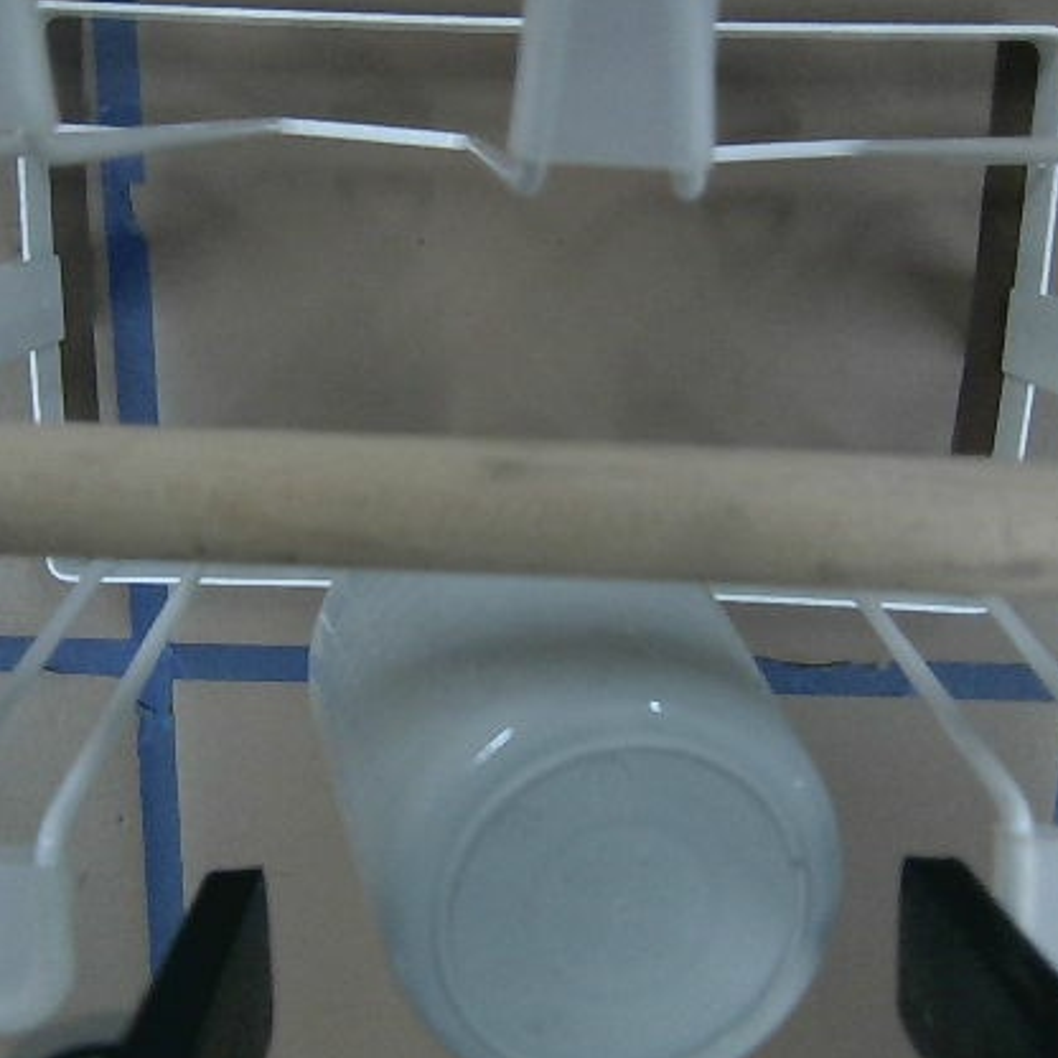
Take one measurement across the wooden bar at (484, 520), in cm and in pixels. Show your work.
Real size ≈ 1.2 cm
Edges: (483, 569), (488, 440)
Apparent size = √((488 − 483)² + (569 − 440)²) = 129 px
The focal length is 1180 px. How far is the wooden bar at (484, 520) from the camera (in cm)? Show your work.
Distance from the camera = focal length × real size ÷ apparent size = 1180 × 1.2 ÷ 129 = 11.0 cm
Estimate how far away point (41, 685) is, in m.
0.307
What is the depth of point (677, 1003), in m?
0.141
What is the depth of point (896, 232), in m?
0.275
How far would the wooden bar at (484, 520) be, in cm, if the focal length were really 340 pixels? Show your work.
Distance from the camera = focal length × real size ÷ apparent size = 340 × 1.2 ÷ 129 = 3.2 cm
